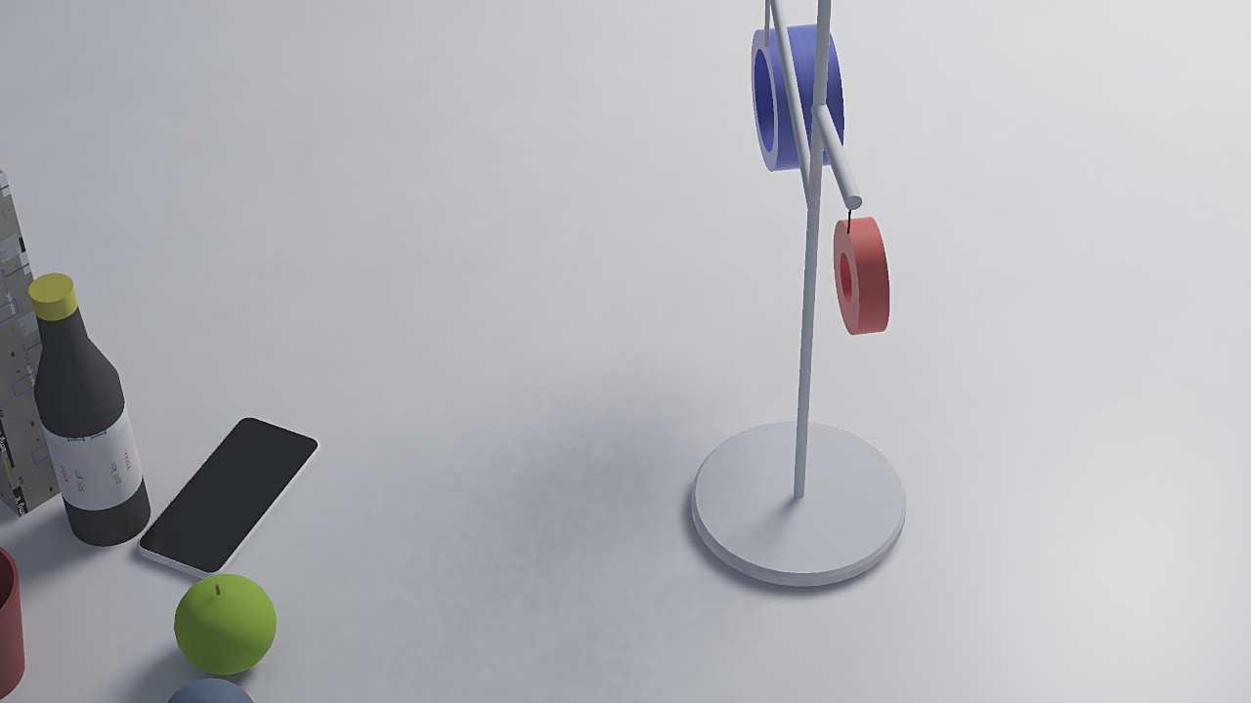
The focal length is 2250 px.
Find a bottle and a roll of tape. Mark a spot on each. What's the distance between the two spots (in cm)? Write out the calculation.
Bottle: pixel (85, 422), depth ≈ 157.7 cm
Roll of tape: pixel (861, 275), depth ≈ 135.6 cm
Difference across the image ≈ 52.9 cm
Depth difference = 157.7 - 135.6 = 22.1 cm
Straight-line distance = √(difference across the image² + depth difference²) = √(52.9² + 22.1²) = 57.3 cm
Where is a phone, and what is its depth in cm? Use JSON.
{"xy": [229, 498], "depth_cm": 168.7}
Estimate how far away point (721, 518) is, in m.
1.656
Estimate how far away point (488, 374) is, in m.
1.791
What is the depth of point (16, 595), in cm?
151.9
